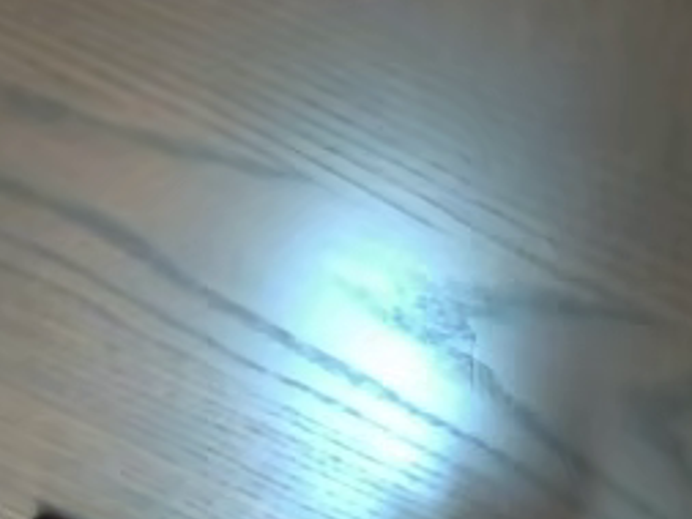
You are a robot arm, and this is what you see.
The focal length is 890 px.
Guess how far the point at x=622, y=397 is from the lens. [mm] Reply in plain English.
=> Roughly 349 millimetres from the viewpoint.
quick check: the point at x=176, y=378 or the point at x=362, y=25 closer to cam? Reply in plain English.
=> The point at x=362, y=25.
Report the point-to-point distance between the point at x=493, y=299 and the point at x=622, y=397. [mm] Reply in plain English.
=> Best guess: 64 millimetres.
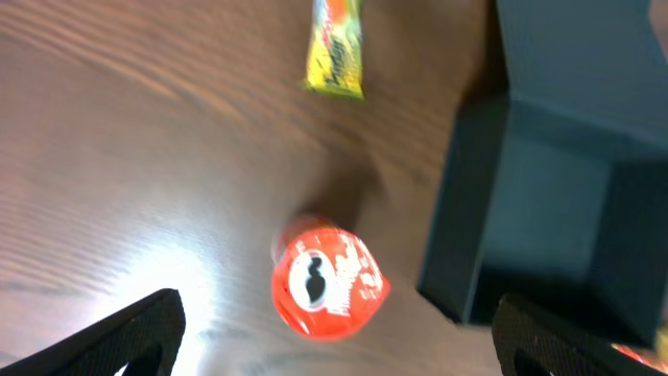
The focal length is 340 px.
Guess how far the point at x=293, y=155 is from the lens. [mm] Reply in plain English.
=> Roughly 307 millimetres from the viewpoint.
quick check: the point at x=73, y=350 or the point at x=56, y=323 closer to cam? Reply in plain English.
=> The point at x=73, y=350.
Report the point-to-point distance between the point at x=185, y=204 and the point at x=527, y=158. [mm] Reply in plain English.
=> Best guess: 339 millimetres.
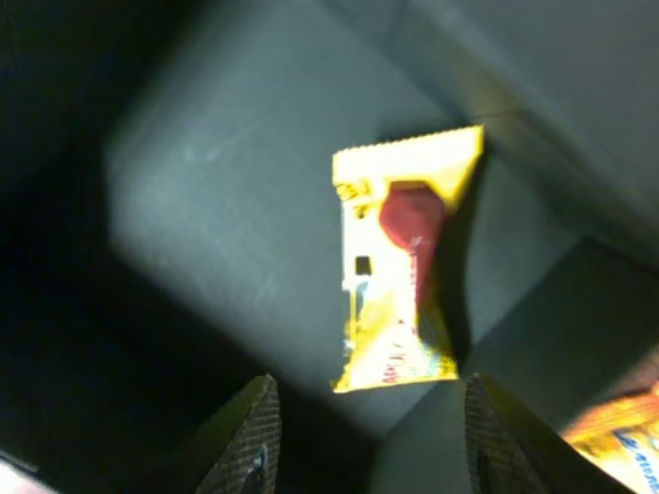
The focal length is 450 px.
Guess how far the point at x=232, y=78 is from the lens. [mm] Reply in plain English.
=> Roughly 184 millimetres from the viewpoint.
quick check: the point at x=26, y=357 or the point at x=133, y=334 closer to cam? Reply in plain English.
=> The point at x=26, y=357.
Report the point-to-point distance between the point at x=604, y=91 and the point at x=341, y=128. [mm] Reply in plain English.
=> Best guess: 102 millimetres.
